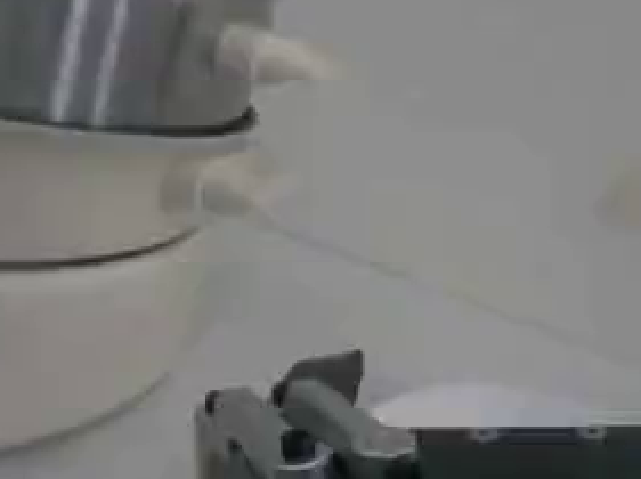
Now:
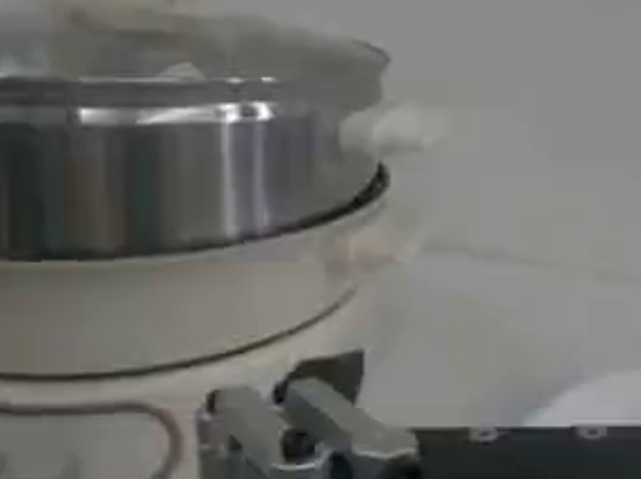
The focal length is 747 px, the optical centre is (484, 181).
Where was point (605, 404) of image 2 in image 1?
[445, 414]
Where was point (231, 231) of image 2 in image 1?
[59, 112]
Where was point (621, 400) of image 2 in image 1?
[462, 412]
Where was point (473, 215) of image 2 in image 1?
[331, 208]
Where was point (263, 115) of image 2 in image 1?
out of view
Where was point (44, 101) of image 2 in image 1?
out of view
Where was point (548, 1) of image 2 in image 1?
[457, 2]
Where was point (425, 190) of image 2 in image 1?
[285, 171]
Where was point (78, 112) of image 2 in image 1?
out of view
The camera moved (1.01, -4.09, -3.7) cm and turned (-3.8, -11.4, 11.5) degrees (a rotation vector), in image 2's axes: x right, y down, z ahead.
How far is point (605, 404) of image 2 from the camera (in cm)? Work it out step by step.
Match in image 1: (445, 414)
Lens distortion: small
With the camera's turn undone = (445, 414) rotated by (3.8, 11.4, -11.5) degrees = (635, 352)
Disparity in y = 352 - 404 = -52 px
Pixels from centre = 352 - 181 = 171 px
Depth = (focal length · move down - pixels from centre · move ahead) / disparity = (747 · (-4.09) - 171 · (-3.7)) / (-52) = (-3055.23 - (-632.7)) / (-52) = -2422.53 / (-52) = 46.6 cm
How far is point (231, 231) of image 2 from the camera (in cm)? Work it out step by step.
Match in image 1: (59, 112)
Lens distortion: small
With the camera's turn undone = (59, 112) rotated by (3.8, 11.4, -11.5) degrees = (226, 135)
Disparity in y = 135 - 231 = -96 px
Pixels from centre = 135 - 181 = -46 px
Depth = (focal length · move down - pixels from centre · move ahead) / disparity = (747 · (-4.09) - (-46) · (-3.7)) / (-96) = (-3055.23 - 170.2) / (-96) = -3225.43 / (-96) = 33.6 cm
